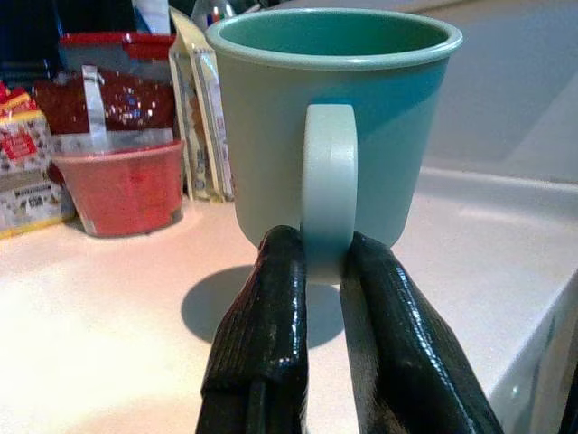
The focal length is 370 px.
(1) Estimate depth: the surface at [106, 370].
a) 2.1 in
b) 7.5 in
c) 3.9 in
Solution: b
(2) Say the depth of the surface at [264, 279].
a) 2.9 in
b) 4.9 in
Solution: a
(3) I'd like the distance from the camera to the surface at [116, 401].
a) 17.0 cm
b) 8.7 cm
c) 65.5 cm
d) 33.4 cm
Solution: a
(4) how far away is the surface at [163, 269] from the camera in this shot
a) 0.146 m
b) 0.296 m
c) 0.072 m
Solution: b
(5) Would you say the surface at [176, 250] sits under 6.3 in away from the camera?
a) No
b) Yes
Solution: a
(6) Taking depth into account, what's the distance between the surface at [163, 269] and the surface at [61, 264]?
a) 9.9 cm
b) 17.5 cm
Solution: a
